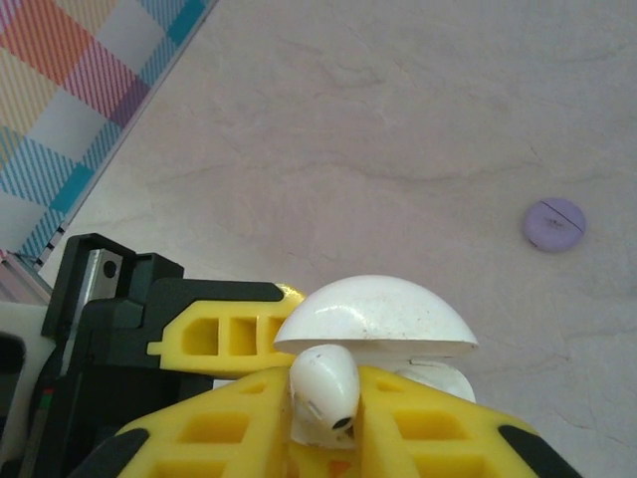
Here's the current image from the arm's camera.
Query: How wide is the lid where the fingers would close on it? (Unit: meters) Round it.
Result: about 0.02 metres
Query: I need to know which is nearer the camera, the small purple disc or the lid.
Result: the lid
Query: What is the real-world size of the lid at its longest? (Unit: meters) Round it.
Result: about 0.04 metres
